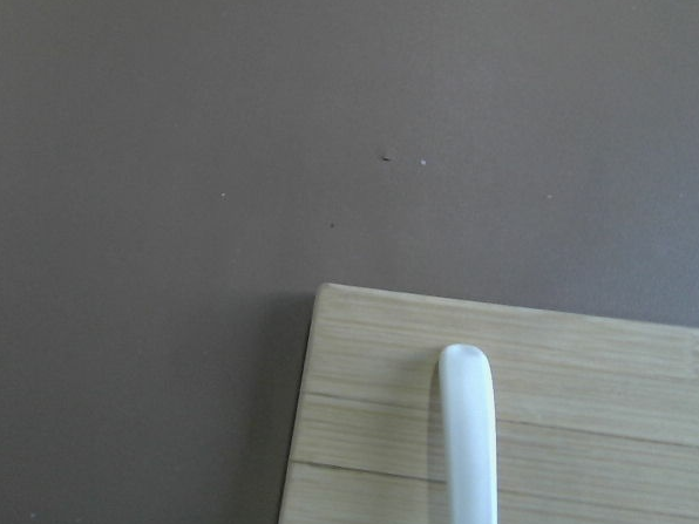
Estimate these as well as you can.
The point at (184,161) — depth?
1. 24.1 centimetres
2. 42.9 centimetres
1.
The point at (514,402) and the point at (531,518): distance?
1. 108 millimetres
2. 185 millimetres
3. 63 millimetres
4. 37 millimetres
4.
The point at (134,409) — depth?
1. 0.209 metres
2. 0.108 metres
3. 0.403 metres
1.
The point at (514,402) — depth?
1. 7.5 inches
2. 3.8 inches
1.
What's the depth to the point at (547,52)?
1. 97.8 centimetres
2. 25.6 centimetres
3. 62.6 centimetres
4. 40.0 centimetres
2.
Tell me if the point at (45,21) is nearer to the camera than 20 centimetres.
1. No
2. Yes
1.
